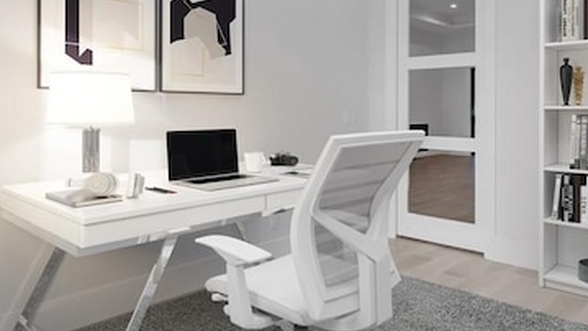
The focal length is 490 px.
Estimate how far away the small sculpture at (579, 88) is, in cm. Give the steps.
Opposite edges: (579, 66), (577, 106)
Actual size ≈ 25.7 cm
Apparent size = sqrt((579 - 577)^2 + (106 - 66)^2) = 40 px
Depth = focal length * actual size / apparent size = 490 * 25.7 / 40 = 314.8 cm
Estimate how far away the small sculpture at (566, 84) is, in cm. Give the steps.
Opposite edges: (566, 57), (566, 106)
Actual size ≈ 31.0 cm
Apparent size = 106 - 57 = 49 px
Depth = focal length * actual size / apparent size = 490 * 31.0 / 49 = 310.0 cm
